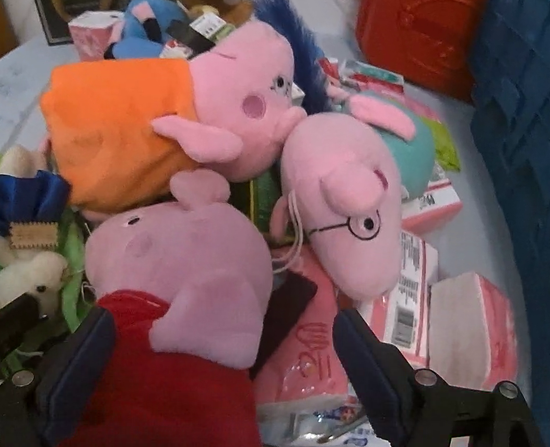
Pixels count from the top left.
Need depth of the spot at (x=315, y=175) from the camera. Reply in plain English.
About 183 mm from the camera.

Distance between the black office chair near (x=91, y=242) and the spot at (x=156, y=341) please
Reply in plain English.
I can't tell, because I don't see any black office chair.

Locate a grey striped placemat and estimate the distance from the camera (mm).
I can't find the grey striped placemat in this picture.

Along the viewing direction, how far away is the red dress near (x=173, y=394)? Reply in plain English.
It's 93 mm away.

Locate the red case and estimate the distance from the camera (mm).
(x=424, y=28), 404 mm

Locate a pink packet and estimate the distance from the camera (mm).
(x=304, y=368), 176 mm

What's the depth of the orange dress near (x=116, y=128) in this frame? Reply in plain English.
That's 161 mm.

